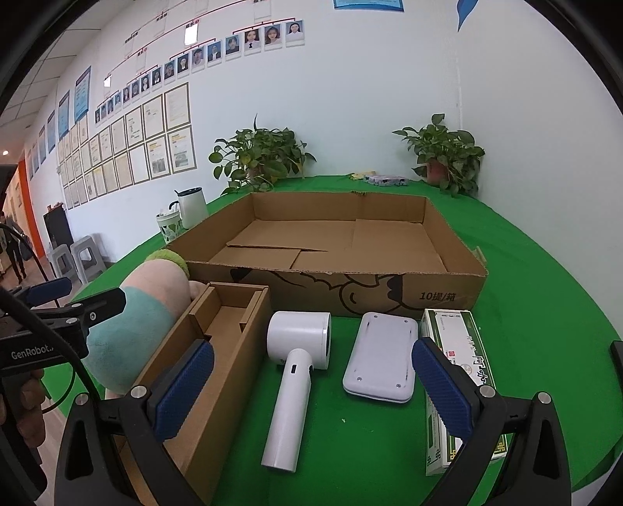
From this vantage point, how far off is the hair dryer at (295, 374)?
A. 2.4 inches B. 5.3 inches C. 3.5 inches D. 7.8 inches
D. 7.8 inches
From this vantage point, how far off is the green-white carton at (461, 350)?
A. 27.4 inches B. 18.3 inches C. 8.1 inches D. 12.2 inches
C. 8.1 inches
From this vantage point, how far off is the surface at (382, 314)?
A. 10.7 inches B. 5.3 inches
A. 10.7 inches
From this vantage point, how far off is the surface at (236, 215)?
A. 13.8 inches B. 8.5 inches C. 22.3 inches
C. 22.3 inches
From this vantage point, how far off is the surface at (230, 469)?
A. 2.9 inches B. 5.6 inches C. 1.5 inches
B. 5.6 inches
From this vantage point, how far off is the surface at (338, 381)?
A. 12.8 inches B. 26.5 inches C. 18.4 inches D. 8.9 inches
D. 8.9 inches
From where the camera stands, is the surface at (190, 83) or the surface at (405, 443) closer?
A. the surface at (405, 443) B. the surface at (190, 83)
A. the surface at (405, 443)
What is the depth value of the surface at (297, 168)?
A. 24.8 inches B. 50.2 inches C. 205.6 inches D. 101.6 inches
B. 50.2 inches
